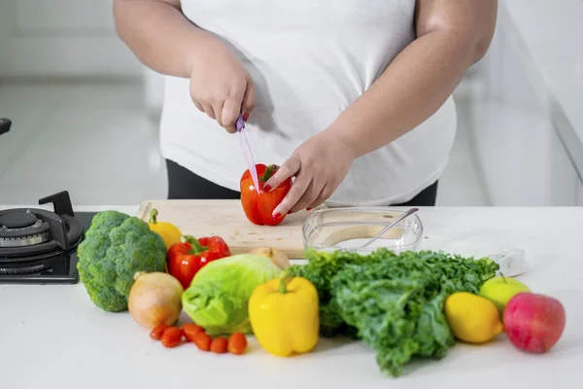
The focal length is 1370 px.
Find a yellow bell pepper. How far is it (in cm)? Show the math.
Position in the image: (285, 315)
Opposite edges: (284, 273), (290, 355)
Apparent span = sqrt((290 - 284)**2 + (355 - 273)**2) = 82 px
Actual span ~ 10.0 cm
Distance from the camera = focal length * actual span / apparent span = 1370 * 10.0 / 82 = 167.1 cm
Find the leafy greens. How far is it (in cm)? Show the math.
Position in the image: (393, 300)
Opposite edges: (290, 270), (476, 292)
Apparent span = sqrt((476 - 290)**2 + (292 - 270)**2) = 187 px
Actual span ~ 22.9 cm
Distance from the camera = focal length * actual span / apparent span = 1370 * 22.9 / 187 = 167.8 cm
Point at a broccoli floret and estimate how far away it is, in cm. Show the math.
Position in the image: (118, 258)
Opposite edges: (94, 303), (137, 218)
Apparent span = sqrt((137 - 94)**2 + (303 - 218)**2) = 95 px
Actual span ~ 12.6 cm
Distance from the camera = focal length * actual span / apparent span = 1370 * 12.6 / 95 = 181.7 cm
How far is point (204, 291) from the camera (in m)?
1.709
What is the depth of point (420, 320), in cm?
164.2
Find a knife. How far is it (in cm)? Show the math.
Position in the image: (247, 152)
Opposite edges: (239, 114), (258, 193)
Apparent span = sqrt((258 - 239)**2 + (193 - 114)**2) = 81 px
Actual span ~ 13.3 cm
Distance from the camera = focal length * actual span / apparent span = 1370 * 13.3 / 81 = 225.0 cm
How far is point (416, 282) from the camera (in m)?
1.656
